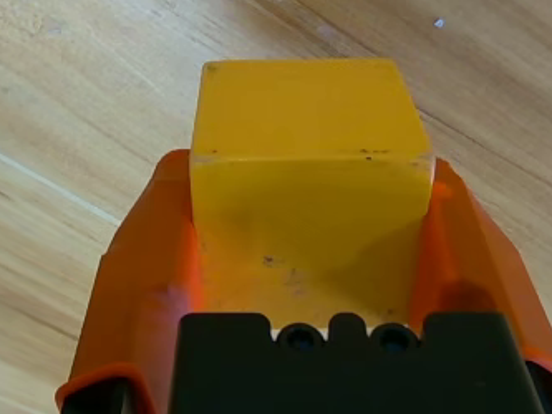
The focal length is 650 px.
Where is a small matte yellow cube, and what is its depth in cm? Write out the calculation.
Pixel: (312, 164)
Edges: (191, 192), (430, 192)
Span in the image = 430 − 191 = 239 px
Physical span ≈ 4.1 cm
Distance = focal length × physical span / span in the image = 650 × 4.1 / 239 = 11.2 cm
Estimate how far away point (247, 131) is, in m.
0.116
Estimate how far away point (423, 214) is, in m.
0.115
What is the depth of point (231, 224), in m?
0.116
